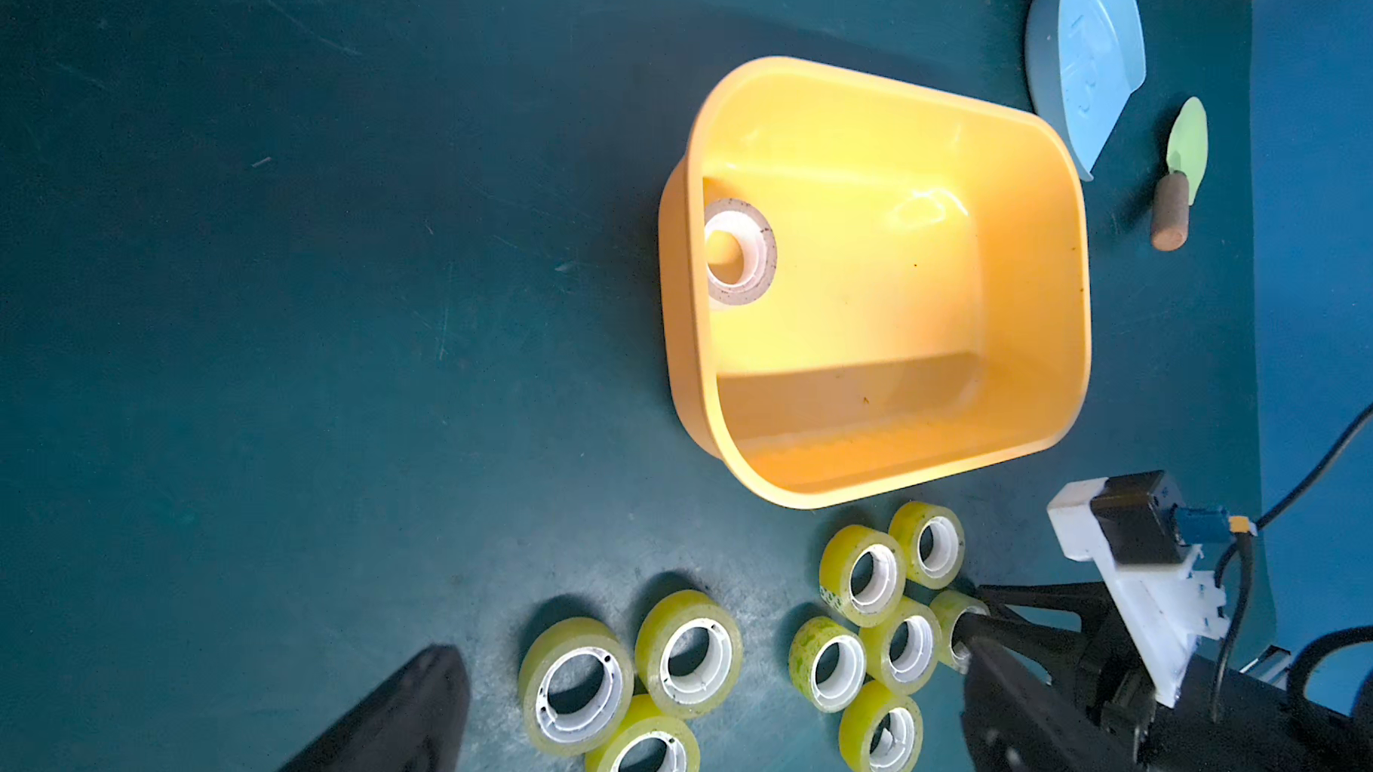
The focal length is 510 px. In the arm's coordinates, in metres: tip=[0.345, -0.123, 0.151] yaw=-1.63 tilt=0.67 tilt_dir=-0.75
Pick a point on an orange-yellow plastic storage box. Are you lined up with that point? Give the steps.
Orange-yellow plastic storage box: at (902, 367)
Where the gripper would land if it went straight down: (570, 484)
Gap right in the image ~ 0.195 m
Gap up in the image ~ 0.047 m
Image right, in the arm's axes = (cos(yaw), sin(yaw)) = (cos(-1.63), sin(-1.63)) = (-0.059, -0.998)
Image up, in the arm's axes = (-sin(yaw), cos(yaw)) = (0.998, -0.059)
Move = gap right * image right + gap up * image up = 0.195 * (-0.059, -0.998) + 0.047 * (0.998, -0.059) = (0.035, -0.197) m
Goal = tip + move = (0.345, -0.123) + (0.035, -0.197) = (0.380, -0.320) m
Length of the move = sqrt(0.035**2 + (-0.197)**2) = 0.200 m
Lined up (within 0.02 m)? 0.200 >= 0.02, so no
